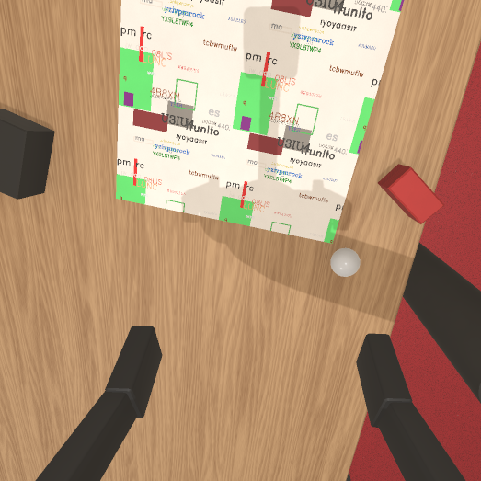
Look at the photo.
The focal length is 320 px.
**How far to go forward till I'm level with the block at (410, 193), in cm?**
15.6 centimetres

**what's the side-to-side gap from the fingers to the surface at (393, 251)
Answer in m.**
Right by 0.122 metres

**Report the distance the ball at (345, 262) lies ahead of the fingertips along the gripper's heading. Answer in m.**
0.144 metres

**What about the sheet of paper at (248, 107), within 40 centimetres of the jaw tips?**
Yep

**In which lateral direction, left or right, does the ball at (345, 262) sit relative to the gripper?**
Right

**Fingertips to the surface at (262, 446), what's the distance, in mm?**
350 millimetres

